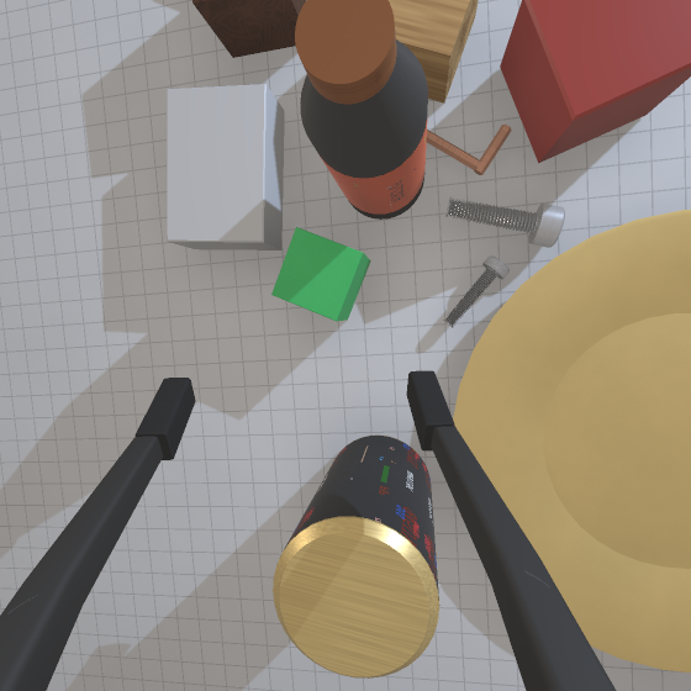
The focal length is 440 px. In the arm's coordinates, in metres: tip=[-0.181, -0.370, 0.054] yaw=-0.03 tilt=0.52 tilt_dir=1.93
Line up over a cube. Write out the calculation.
Cube: pixel (321, 275)
Going straight down, the gripper lands at: (349, 355)
Offset right in the image ≈ -0.008 m
Offset up in the image ≈ 0.049 m
Image right, in the arm's axes = (cos(yaw), sin(yaw)) = (cos(-0.03), sin(-0.03)) = (1.000, -0.030)
Image up, in the arm's axes = (-sin(yaw), cos(yaw)) = (0.030, 1.000)
Move = offset right * image right + offset up * image up = -0.008 * (1.000, -0.030) + 0.049 * (0.030, 1.000) = (-0.007, 0.049) m
New position = tip + move = (-0.181, -0.370) + (-0.007, 0.049) = (-0.188, -0.321) m
Distance to move = sqrt((-0.007)^2 + 0.049^2) = 0.049 m
Lined up to begin with (within 0.02 m)? 0.049 >= 0.02, so no
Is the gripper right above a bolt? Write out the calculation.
Bolt: pixel (479, 288)
Going straight down, the gripper lands at: (349, 355)
Offset right in the image ≈ 0.080 m
Offset up in the image ≈ 0.041 m
Image right, in the arm's axes = (cos(yaw), sin(yaw)) = (cos(-0.03), sin(-0.03)) = (1.000, -0.030)
Image up, in the arm's axes = (-sin(yaw), cos(yaw)) = (0.030, 1.000)
Move = offset right * image right + offset up * image up = 0.080 * (1.000, -0.030) + 0.041 * (0.030, 1.000) = (0.081, 0.039) m
New position = tip + move = (-0.181, -0.370) + (0.081, 0.039) = (-0.100, -0.331) m
Distance to move = sqrt(0.081^2 + 0.039^2) = 0.090 m
Lined up (within 0.02 m)? 0.090 >= 0.02, so no
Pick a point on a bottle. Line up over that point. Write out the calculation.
Bottle: pixel (363, 103)
Going straight down, the gripper lands at: (349, 355)
Offset right in the image ≈ 0.027 m
Offset up in the image ≈ 0.098 m
Image right, in the arm's axes = (cos(yaw), sin(yaw)) = (cos(-0.03), sin(-0.03)) = (1.000, -0.030)
Image up, in the arm's axes = (-sin(yaw), cos(yaw)) = (0.030, 1.000)
Move = offset right * image right + offset up * image up = 0.027 * (1.000, -0.030) + 0.098 * (0.030, 1.000) = (0.030, 0.097) m
New position = tip + move = (-0.181, -0.370) + (0.030, 0.097) = (-0.151, -0.273) m
Distance to move = sqrt(0.030^2 + 0.097^2) = 0.102 m
Lined up to begin with (within 0.02 m)? 0.102 >= 0.02, so no
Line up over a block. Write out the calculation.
Block: pixel (434, 37)
Going straight down, the gripper lands at: (349, 355)
Offset right in the image ≈ 0.053 m
Offset up in the image ≈ 0.162 m
Image right, in the arm's axes = (cos(yaw), sin(yaw)) = (cos(-0.03), sin(-0.03)) = (1.000, -0.030)
Image up, in the arm's axes = (-sin(yaw), cos(yaw)) = (0.030, 1.000)
Move = offset right * image right + offset up * image up = 0.053 * (1.000, -0.030) + 0.162 * (0.030, 1.000) = (0.058, 0.160) m
New position = tip + move = (-0.181, -0.370) + (0.058, 0.160) = (-0.123, -0.210) m
Distance to move = sqrt(0.058^2 + 0.160^2) = 0.170 m
Lined up to begin with (within 0.02 m)? 0.170 >= 0.02, so no
